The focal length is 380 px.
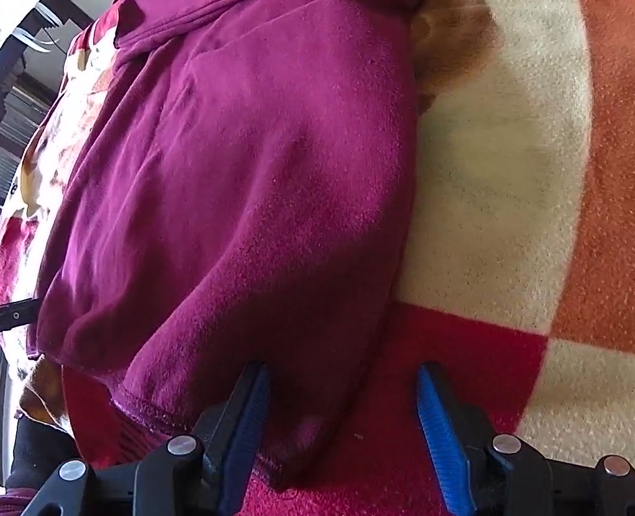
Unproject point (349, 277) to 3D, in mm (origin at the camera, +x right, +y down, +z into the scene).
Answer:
(11, 7, 128)

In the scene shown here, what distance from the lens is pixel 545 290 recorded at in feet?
0.377

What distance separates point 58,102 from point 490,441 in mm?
711

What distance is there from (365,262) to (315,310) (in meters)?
0.023

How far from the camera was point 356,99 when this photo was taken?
0.155m

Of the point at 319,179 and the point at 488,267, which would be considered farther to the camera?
the point at 319,179

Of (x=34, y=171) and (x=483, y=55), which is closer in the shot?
(x=483, y=55)

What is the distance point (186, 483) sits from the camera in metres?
0.067

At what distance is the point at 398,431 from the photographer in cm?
11.5

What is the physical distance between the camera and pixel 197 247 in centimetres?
19.6

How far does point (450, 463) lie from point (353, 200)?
94mm

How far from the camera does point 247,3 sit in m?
0.275

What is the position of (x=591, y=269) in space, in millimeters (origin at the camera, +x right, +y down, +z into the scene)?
(97, 3, 111)

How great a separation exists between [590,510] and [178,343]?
0.428 ft

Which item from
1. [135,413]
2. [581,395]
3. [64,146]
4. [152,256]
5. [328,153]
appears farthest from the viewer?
[64,146]

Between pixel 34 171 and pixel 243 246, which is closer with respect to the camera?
pixel 243 246

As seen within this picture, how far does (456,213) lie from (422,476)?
9.4cm

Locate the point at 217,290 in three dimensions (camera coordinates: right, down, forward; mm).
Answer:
(-34, 11, 128)

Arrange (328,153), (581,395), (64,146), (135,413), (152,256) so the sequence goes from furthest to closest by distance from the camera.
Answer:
1. (64,146)
2. (152,256)
3. (328,153)
4. (135,413)
5. (581,395)

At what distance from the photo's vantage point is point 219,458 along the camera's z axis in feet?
0.239

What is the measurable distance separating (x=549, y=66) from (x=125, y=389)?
235mm

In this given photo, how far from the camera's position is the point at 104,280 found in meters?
0.230

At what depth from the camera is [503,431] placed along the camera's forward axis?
10.4 cm
